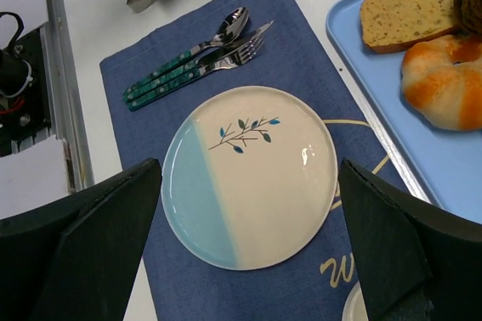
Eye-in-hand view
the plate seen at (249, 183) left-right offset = left: 0.4 in
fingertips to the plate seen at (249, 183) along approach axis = 4.3 in
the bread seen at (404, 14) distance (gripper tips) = 12.1 in
